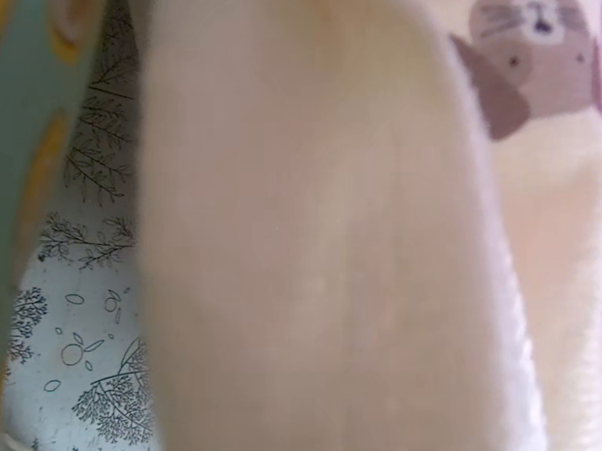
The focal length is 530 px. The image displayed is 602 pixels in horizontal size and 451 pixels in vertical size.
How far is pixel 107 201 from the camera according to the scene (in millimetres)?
266

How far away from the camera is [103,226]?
265 millimetres

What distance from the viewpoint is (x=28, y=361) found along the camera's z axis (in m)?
0.242

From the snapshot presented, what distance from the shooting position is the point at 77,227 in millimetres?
256

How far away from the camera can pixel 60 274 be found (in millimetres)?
250

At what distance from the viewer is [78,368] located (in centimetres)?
25.7

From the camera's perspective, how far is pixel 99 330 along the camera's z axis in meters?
0.263

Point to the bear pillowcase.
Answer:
(347,283)

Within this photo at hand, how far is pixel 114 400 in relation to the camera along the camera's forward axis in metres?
0.269
